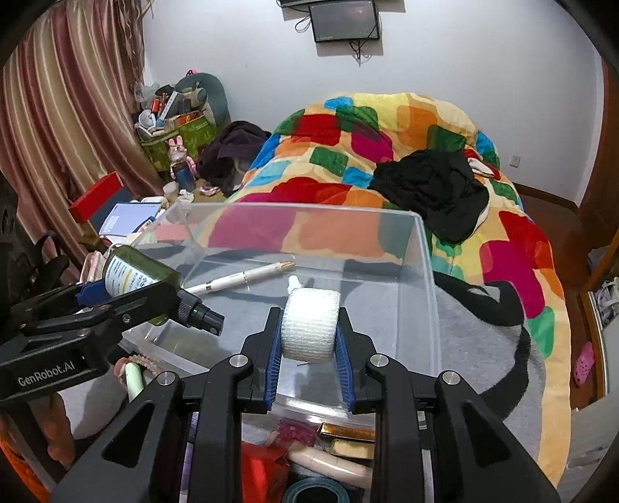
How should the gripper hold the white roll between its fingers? Grip it gently around its sides so the soft material isn't squashed or unravelled.
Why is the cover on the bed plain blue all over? It isn't plain blue; it has a patchwork pattern of many colours, including yellow, red, green and orange.
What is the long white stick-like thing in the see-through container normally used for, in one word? Writing.
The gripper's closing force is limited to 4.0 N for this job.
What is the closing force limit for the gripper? The gripper's closing force is limited to 4.0 N.
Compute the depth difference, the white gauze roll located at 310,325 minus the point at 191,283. -15.0 cm
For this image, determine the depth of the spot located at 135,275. 12.2 cm
